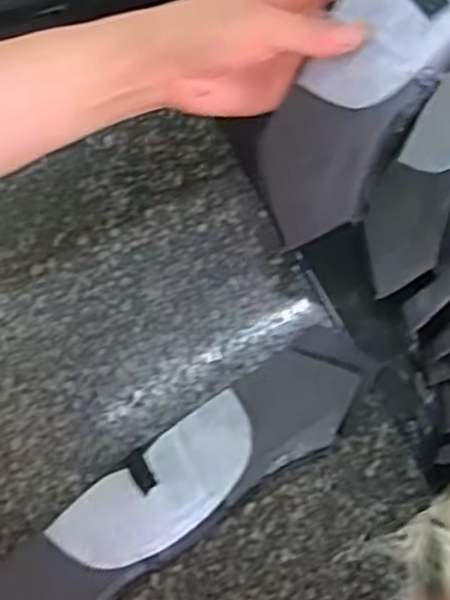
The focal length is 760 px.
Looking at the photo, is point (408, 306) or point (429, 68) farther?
point (408, 306)

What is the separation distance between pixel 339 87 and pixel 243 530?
0.312 meters

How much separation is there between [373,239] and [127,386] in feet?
0.670

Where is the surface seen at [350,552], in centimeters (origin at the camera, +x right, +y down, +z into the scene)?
(8.6, 16.9, 53.8)

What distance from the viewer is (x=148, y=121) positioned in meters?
0.591

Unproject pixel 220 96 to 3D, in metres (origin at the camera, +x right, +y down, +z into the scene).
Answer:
(-0.003, -0.111, 0.405)

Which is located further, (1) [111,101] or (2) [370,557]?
(2) [370,557]

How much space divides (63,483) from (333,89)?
33.2 centimetres

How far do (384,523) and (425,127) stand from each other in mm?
271

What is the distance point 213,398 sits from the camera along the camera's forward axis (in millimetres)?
554

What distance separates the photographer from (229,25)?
1.241 ft

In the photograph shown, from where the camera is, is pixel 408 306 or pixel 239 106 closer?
pixel 239 106

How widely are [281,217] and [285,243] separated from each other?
0.017 m

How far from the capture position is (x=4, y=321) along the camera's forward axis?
577 millimetres

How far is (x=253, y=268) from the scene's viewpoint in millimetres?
570

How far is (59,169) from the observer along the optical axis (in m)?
0.591

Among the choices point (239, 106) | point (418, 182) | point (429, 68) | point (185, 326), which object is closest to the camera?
point (429, 68)

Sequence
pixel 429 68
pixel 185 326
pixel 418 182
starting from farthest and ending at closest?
pixel 185 326, pixel 418 182, pixel 429 68

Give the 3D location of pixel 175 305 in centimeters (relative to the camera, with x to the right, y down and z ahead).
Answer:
(-3.6, 0.3, 57.0)

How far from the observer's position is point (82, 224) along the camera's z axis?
584 mm

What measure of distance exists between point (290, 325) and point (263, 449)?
88 millimetres

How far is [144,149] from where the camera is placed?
23.17 inches

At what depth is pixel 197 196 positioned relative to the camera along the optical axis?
1.905ft
